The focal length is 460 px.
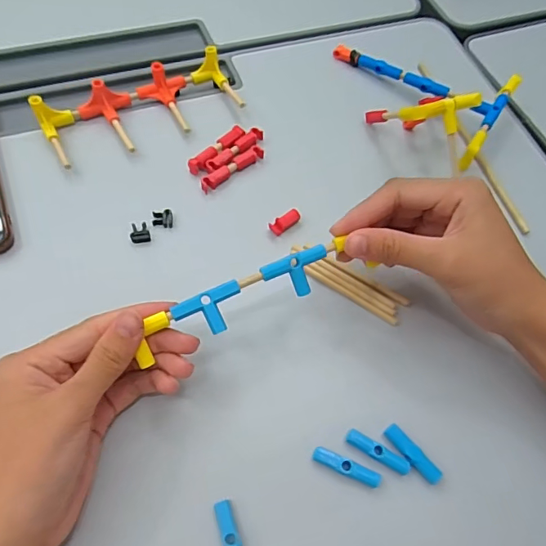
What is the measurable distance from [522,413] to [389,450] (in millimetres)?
90

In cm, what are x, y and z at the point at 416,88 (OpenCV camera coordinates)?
(12.8, -16.3, 42.2)

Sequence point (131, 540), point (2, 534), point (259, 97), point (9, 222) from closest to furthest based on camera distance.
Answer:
point (2, 534) < point (131, 540) < point (9, 222) < point (259, 97)

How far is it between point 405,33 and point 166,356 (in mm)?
402

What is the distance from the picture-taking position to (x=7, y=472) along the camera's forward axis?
0.207 meters

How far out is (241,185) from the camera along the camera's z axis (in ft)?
1.211

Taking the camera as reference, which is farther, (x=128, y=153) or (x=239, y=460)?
(x=128, y=153)

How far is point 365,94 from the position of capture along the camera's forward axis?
426 millimetres

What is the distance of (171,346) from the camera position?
263 mm

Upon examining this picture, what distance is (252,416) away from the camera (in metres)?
0.283

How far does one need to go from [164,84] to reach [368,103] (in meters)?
0.174

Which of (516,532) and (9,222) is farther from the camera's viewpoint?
(9,222)

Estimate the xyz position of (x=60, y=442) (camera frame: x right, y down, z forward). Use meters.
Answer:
(-0.097, 0.078, 0.214)

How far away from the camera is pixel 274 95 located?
42.1cm

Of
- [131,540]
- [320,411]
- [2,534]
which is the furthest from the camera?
[320,411]

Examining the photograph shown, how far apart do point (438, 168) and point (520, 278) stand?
0.168 metres

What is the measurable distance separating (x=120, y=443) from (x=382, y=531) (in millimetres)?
160

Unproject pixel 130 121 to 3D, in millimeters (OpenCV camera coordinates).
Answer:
(-113, -120, 389)

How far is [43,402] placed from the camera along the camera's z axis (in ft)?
0.723

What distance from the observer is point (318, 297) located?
12.74 inches

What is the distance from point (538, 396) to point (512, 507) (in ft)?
0.234

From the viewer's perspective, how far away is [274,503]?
0.854 ft

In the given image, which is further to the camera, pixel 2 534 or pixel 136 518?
pixel 136 518
